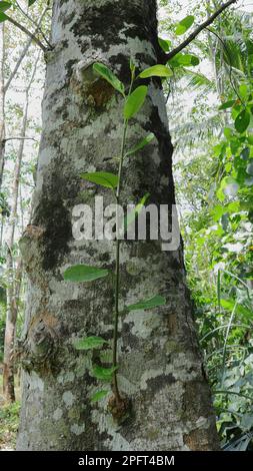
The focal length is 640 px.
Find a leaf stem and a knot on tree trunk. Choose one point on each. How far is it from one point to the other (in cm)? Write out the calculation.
Leaf stem: pixel (116, 269), depth ≈ 91.7 cm
Knot on tree trunk: pixel (90, 85), depth ≈ 111.6 cm
Offset across the image ≈ 31.1 cm
Depth offset = 111.6 − 91.7 = 19.9 cm
Distance = √(offset across the image² + depth offset²) = √(31.1² + 19.9²) = 36.9 cm
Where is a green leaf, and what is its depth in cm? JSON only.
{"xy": [84, 274], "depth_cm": 91.0}
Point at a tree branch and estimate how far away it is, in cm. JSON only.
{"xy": [26, 32], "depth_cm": 124.8}
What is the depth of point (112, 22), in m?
1.202
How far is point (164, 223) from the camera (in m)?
1.094
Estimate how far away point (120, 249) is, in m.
1.038
